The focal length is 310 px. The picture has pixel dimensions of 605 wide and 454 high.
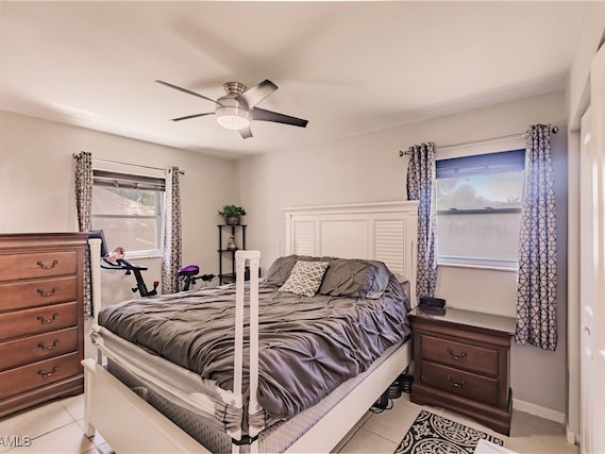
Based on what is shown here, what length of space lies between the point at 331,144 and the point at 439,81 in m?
1.64

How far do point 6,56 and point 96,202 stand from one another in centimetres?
181

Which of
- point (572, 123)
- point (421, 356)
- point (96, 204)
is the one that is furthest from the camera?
point (96, 204)

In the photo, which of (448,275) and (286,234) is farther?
(286,234)

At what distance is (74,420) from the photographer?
2362 millimetres

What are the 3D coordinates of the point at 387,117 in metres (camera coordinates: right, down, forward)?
(0.85, -1.10, 3.08)

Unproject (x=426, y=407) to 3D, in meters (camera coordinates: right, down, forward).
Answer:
(1.05, 1.53, 2.60)

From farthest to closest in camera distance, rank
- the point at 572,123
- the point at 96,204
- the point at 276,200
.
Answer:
the point at 276,200
the point at 96,204
the point at 572,123

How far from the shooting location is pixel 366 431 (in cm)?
229

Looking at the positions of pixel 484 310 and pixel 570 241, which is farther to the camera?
pixel 484 310

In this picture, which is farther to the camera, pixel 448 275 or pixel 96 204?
pixel 96 204

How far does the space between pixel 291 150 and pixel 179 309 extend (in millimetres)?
2754

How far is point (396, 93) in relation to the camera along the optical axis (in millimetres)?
2534

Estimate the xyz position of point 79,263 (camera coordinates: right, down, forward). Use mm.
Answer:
(-2092, 338, 2823)

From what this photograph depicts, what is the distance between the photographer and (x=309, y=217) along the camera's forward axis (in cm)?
390

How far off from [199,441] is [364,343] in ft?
3.75

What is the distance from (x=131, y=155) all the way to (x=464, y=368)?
4.10 meters

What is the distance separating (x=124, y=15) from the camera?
1.59 metres

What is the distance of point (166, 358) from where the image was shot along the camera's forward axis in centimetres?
162

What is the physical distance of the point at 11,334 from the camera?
7.97ft

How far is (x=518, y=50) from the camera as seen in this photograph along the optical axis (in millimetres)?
1943

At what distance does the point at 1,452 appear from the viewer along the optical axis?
1997mm

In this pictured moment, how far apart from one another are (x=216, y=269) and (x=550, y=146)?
418cm
